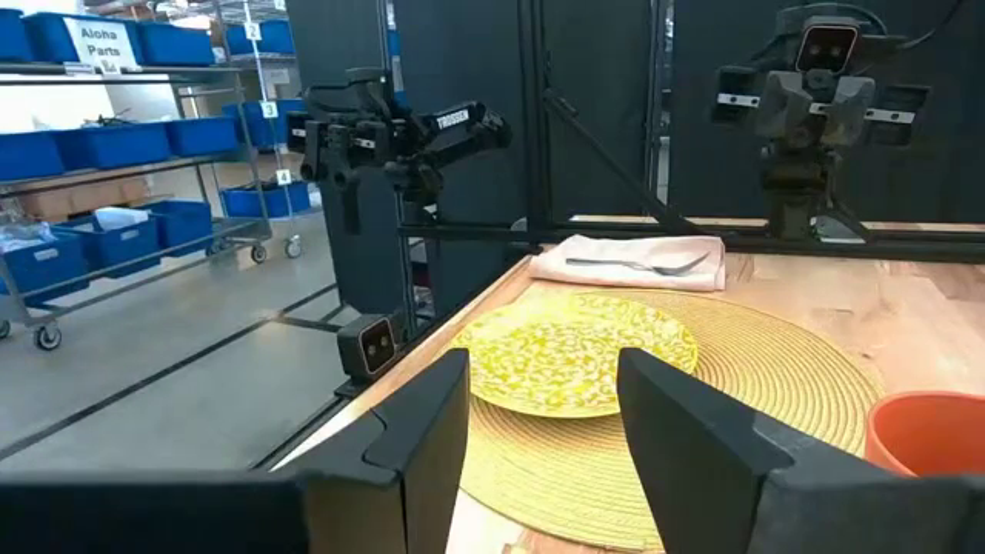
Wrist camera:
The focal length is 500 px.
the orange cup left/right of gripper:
Right
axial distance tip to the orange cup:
82 mm
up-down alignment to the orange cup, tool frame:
Down 81 mm
